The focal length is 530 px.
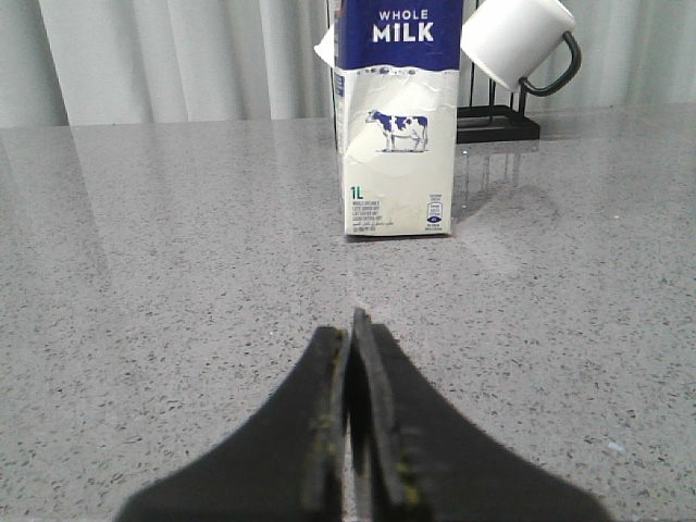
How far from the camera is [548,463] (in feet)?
0.61

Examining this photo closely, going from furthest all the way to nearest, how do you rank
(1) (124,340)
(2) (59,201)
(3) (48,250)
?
(2) (59,201) > (3) (48,250) > (1) (124,340)

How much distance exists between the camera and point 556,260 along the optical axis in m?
0.33

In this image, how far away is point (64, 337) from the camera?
0.28 metres

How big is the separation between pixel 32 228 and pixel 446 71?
33.3 cm

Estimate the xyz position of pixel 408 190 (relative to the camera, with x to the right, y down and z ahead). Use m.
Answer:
(0.039, -0.030, 0.346)

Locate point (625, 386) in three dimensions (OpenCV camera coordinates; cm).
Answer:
(11.4, 6.1, 22.1)

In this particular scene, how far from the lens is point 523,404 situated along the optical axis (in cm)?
21.5

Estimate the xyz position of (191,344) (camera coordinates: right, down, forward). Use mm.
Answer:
(-78, 53, 264)

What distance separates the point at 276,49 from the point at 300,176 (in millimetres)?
291

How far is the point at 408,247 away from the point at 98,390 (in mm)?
199

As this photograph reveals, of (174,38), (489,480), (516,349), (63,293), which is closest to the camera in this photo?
(489,480)

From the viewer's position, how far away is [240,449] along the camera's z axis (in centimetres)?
6.8

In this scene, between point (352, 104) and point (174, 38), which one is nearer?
point (352, 104)

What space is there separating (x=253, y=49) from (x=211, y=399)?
60.8 centimetres

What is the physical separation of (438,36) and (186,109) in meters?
0.53

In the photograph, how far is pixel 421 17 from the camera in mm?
306

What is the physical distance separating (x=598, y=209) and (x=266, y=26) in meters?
0.50

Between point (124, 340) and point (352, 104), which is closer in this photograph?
point (124, 340)

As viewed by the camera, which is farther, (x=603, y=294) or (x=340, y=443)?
(x=603, y=294)

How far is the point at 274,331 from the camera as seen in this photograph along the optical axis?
0.27 metres

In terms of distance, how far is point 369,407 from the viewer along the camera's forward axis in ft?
0.29

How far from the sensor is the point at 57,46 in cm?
71.9
